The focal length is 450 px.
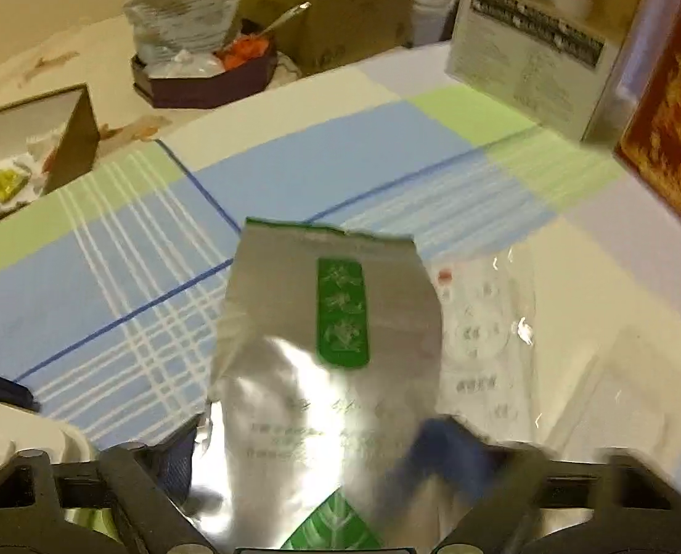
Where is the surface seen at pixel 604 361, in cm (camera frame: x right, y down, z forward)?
(12.2, 3.7, 18.6)

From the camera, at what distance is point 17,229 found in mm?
211

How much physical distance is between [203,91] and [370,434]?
0.808 metres

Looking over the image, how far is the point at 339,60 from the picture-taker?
998 mm

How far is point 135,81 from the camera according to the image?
82.3cm

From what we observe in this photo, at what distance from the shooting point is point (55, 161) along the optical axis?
0.515 metres

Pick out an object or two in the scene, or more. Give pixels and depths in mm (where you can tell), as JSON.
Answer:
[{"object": "bag", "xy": [326, 355], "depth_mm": 117}, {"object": "clear printed packet", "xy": [480, 330]}, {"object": "tray", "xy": [628, 385], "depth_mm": 178}]

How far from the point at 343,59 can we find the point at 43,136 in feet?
2.236

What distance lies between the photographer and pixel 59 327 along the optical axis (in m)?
0.175

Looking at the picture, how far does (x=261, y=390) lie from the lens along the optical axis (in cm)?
11.1

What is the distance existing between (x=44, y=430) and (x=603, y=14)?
1.242 ft

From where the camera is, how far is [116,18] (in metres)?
1.173

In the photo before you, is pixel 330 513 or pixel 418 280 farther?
pixel 418 280

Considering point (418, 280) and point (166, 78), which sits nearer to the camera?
point (418, 280)

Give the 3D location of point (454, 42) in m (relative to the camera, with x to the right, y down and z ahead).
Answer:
(0.094, -0.193, 0.338)

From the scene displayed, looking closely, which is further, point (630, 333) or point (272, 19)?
point (272, 19)

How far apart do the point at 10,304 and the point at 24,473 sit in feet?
0.505

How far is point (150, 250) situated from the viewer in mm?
207
